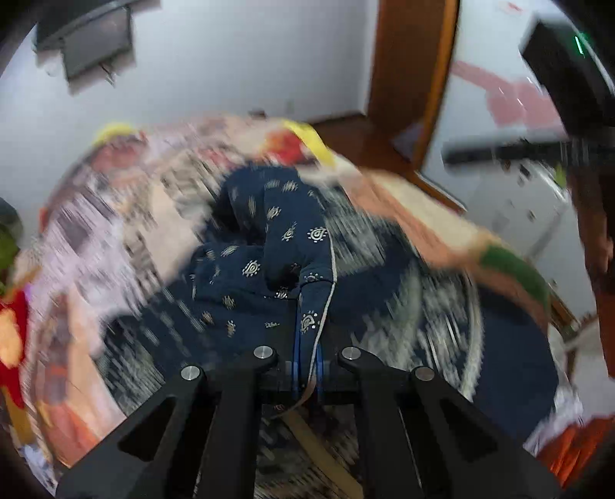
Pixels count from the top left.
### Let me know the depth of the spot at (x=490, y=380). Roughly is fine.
0.13 metres

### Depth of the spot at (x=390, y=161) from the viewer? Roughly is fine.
1.57 metres

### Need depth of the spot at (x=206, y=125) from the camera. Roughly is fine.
0.57 metres

